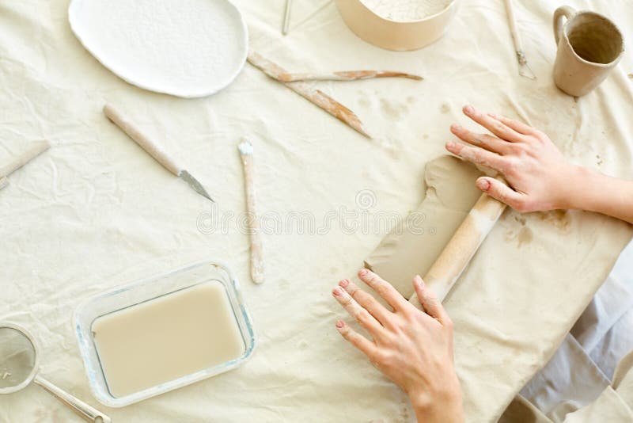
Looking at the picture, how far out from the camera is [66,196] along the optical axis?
997mm

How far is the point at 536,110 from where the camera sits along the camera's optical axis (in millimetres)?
1137

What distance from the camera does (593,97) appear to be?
3.79ft

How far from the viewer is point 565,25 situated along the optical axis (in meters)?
1.08

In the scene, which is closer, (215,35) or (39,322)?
(39,322)

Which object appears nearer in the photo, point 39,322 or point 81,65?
point 39,322

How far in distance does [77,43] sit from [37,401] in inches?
25.0

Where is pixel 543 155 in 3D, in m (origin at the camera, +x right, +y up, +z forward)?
(0.39, 0.10, 1.02)

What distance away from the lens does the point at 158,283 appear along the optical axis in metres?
0.94

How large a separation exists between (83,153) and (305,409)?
0.57 metres

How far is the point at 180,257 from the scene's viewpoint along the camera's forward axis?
0.98 metres

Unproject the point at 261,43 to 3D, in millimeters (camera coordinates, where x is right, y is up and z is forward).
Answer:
(-107, 327, 1153)

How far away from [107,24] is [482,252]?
2.63 feet

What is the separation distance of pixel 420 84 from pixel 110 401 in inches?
30.8

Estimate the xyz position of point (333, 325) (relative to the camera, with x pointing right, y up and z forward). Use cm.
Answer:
(3, -19, 97)

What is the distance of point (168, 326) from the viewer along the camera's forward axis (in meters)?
0.92

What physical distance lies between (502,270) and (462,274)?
2.8 inches

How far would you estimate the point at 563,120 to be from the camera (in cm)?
113

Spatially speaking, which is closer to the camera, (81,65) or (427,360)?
(427,360)

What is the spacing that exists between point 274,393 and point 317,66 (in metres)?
0.61

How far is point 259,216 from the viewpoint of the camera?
1.02 meters
